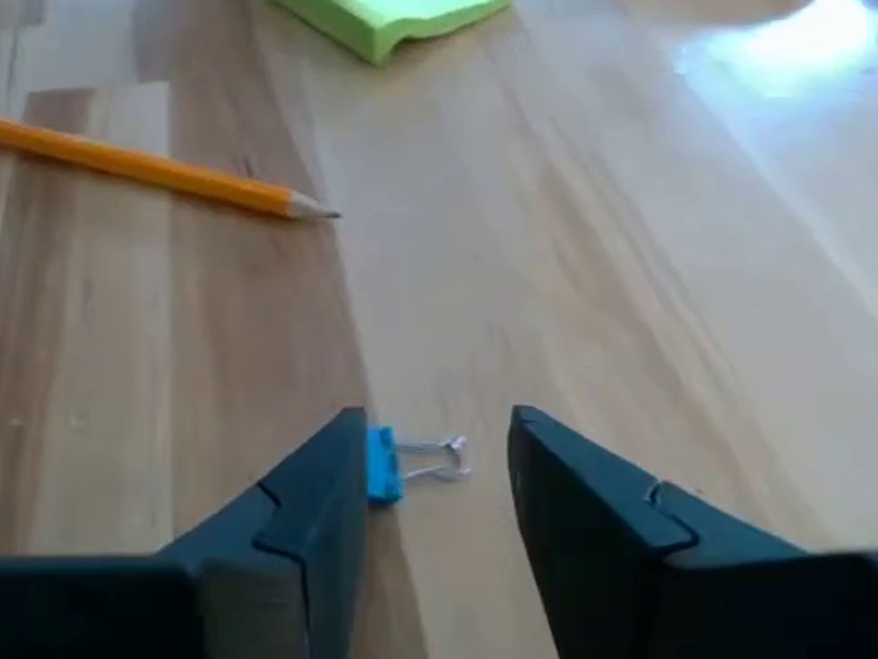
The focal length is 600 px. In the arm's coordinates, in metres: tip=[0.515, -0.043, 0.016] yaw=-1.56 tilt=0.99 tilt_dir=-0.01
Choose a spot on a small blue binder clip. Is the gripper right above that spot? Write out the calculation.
Small blue binder clip: at (383, 465)
Spot straight below the gripper: (437, 479)
Offset right in the image ≈ -0.012 m
Offset up in the image ≈ 0.001 m
Image right, in the arm's axes = (cos(yaw), sin(yaw)) = (cos(-1.56), sin(-1.56)) = (0.011, -1.000)
Image up, in the arm's axes = (-sin(yaw), cos(yaw)) = (1.000, 0.011)
Move = offset right × image right + offset up × image up = -0.012 × (0.011, -1.000) + 0.001 × (1.000, 0.011) = (0.001, 0.012) m
Target = tip + move = (0.515, -0.043) + (0.001, 0.012) = (0.516, -0.031) m
Length of the move = √(0.001² + 0.012²) = 0.012 m
Lined up (within 0.02 m)? 0.012 < 0.02, so yes
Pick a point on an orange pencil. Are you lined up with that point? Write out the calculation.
Orange pencil: at (70, 143)
Spot straight below the gripper: (437, 479)
Offset right in the image ≈ -0.102 m
Offset up in the image ≈ 0.094 m
Image right, in the arm's axes = (cos(yaw), sin(yaw)) = (cos(-1.56), sin(-1.56)) = (0.011, -1.000)
Image up, in the arm's axes = (-sin(yaw), cos(yaw)) = (1.000, 0.011)
Move = offset right × image right + offset up × image up = -0.102 × (0.011, -1.000) + 0.094 × (1.000, 0.011) = (0.093, 0.103) m
Target = tip + move = (0.515, -0.043) + (0.093, 0.103) = (0.608, 0.060) m
Length of the move = √(0.093² + 0.103²) = 0.139 m
Lined up (within 0.02 m)? 0.139 ≥ 0.02, so no
